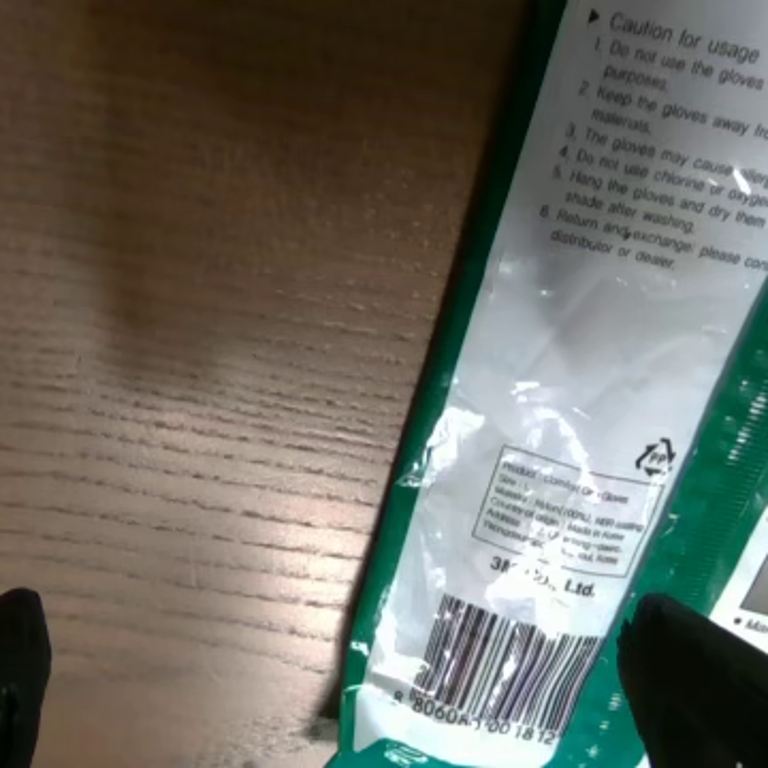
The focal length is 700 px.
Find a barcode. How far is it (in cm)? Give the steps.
Position in the image: (504, 673)
Edges: (426, 647), (578, 690)
Apparent size = √((578 − 426)² + (690 − 647)²) = 158 px
Actual size ≈ 3.5 cm
Distance from the camera = focal length × actual size ÷ apparent size = 700 × 3.5 ÷ 158 = 15.5 cm
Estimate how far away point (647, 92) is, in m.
0.114
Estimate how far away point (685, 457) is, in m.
0.134
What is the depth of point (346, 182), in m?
0.127
